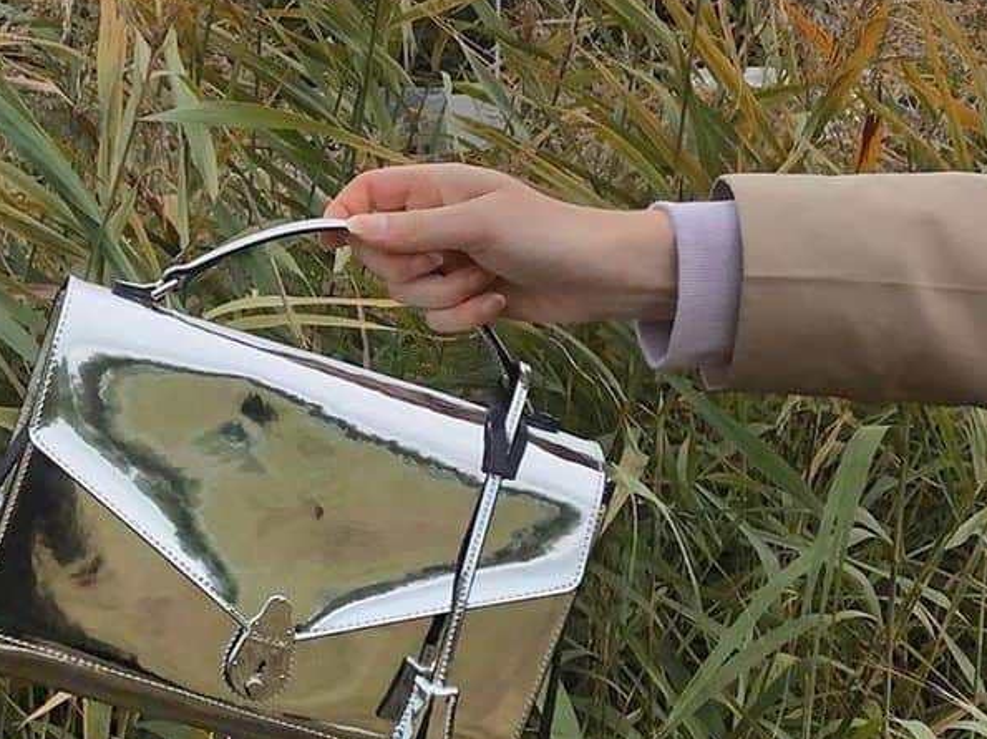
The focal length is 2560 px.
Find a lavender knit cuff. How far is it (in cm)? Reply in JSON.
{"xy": [700, 290], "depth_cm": 107.2}
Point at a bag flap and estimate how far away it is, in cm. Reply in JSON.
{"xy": [299, 471], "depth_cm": 102.1}
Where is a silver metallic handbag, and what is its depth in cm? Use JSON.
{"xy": [276, 559], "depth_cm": 101.9}
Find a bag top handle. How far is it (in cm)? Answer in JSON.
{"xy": [272, 239], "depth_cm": 105.4}
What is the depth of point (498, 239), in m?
1.07
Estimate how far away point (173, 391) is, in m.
1.00
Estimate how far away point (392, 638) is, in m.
1.03
